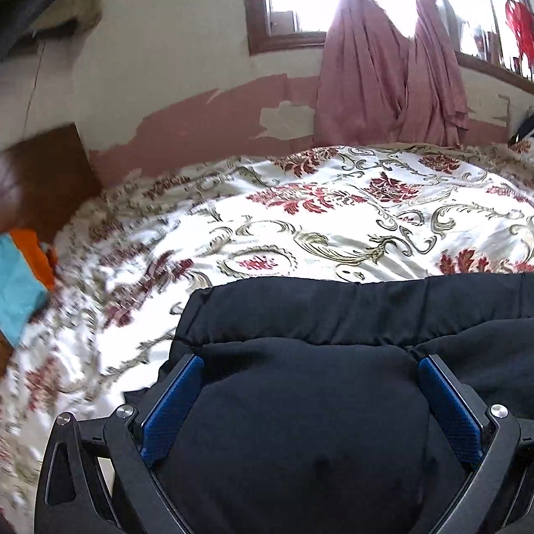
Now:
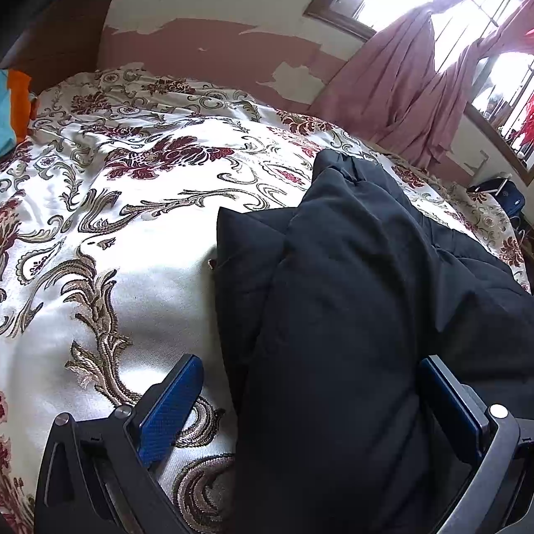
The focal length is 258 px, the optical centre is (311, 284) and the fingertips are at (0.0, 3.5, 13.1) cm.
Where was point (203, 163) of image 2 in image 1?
[166, 288]
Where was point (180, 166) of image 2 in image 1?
[150, 299]
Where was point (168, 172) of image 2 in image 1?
[140, 312]
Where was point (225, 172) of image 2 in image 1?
[178, 300]
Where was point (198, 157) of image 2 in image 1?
[164, 281]
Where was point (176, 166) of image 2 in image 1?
[147, 301]
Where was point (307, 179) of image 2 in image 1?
[280, 253]
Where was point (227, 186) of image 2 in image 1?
[174, 324]
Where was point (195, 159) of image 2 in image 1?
[161, 285]
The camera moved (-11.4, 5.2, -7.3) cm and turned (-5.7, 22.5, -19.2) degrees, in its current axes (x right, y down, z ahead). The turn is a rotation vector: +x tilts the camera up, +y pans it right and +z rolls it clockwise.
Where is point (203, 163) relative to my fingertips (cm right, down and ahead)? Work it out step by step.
Match in image 1: (166, 288)
Lens distortion: noticeable, but triangulation still works here
With the camera's turn undone = (166, 288) rotated by (5.7, -22.5, 19.2) degrees = (-3, 168)
Parallax in x = -3 - 203 = -206 px
Pixels from centre = -3 - 311 = -314 px
Depth = (focal length * move right - pixels from centre * move ahead) / parallax = (258 * (-11.4) - (-314) * (-7.3)) / (-206) = (-2941.2 - 2292.2) / (-206) = -5233.4 / (-206) = 25.4 cm
Right of the camera ~ -12.3 cm
Down from the camera ~ -14.0 cm
Offset = (right, down, depth) - fingertips = (-12.3, -14.0, 25.4) - (0.0, 3.5, 13.1) = (-12.3, -17.5, 12.3) cm
Is that point where the fingertips would close? no
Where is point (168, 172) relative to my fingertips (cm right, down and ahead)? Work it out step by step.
Match in image 1: (140, 312)
Lens distortion: too large to triangulate
Estimated depth ~ 21.9 cm
Right of the camera ~ -14.7 cm
Down from the camera ~ -11.6 cm
Offset = (right, down, depth) - fingertips = (-14.7, -11.6, 21.9) - (0.0, 3.5, 13.1) = (-14.7, -15.1, 8.8) cm
Is that point where the fingertips would close? no
